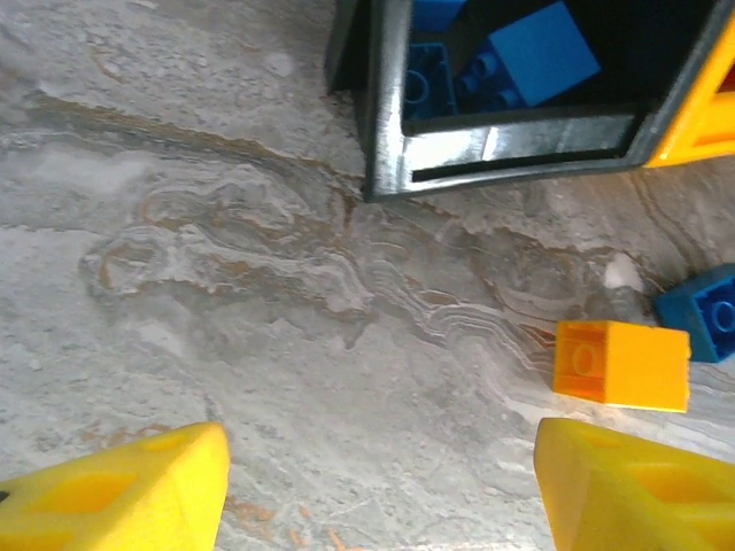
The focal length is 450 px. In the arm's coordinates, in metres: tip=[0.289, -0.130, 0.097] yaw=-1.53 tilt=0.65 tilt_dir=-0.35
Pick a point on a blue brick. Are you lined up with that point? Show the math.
Blue brick: at (701, 307)
Spot straight below the gripper: (321, 398)
Offset right in the image ≈ 0.167 m
Offset up in the image ≈ 0.036 m
Image right, in the arm's axes = (cos(yaw), sin(yaw)) = (cos(-1.53), sin(-1.53)) = (0.041, -0.999)
Image up, in the arm's axes = (-sin(yaw), cos(yaw)) = (0.999, 0.041)
Move = offset right * image right + offset up * image up = 0.167 * (0.041, -0.999) + 0.036 * (0.999, 0.041) = (0.043, -0.165) m
Goal = tip + move = (0.289, -0.130) + (0.043, -0.165) = (0.332, -0.295) m
Distance to move = sqrt(0.043^2 + (-0.165)^2) = 0.171 m
Lined up (within 0.02 m)? 0.171 >= 0.02, so no
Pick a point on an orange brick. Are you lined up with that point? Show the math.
Orange brick: at (611, 362)
Spot straight below the gripper: (321, 398)
Offset right in the image ≈ 0.105 m
Offset up in the image ≈ 0.014 m
Image right, in the arm's axes = (cos(yaw), sin(yaw)) = (cos(-1.53), sin(-1.53)) = (0.041, -0.999)
Image up, in the arm's axes = (-sin(yaw), cos(yaw)) = (0.999, 0.041)
Move = offset right * image right + offset up * image up = 0.105 * (0.041, -0.999) + 0.014 * (0.999, 0.041) = (0.018, -0.104) m
Goal = tip + move = (0.289, -0.130) + (0.018, -0.104) = (0.307, -0.234) m
Distance to move = sqrt(0.018^2 + (-0.104)^2) = 0.106 m
Lined up (within 0.02 m)? 0.106 >= 0.02, so no
